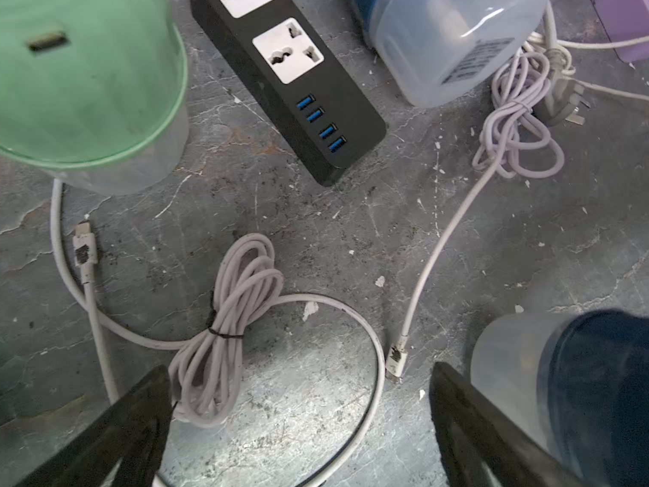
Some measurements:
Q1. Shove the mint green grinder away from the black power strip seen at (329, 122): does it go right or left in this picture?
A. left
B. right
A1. A. left

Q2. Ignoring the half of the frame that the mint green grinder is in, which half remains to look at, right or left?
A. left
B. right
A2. B. right

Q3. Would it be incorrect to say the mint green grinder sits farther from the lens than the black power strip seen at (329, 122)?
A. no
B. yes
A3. B. yes

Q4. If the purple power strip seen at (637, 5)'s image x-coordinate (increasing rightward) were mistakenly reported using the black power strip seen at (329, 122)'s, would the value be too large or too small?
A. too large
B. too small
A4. B. too small

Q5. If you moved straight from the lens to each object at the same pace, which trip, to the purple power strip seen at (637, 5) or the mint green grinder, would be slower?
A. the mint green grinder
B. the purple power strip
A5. B. the purple power strip

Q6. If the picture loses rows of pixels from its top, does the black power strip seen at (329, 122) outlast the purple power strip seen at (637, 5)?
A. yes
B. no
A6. A. yes

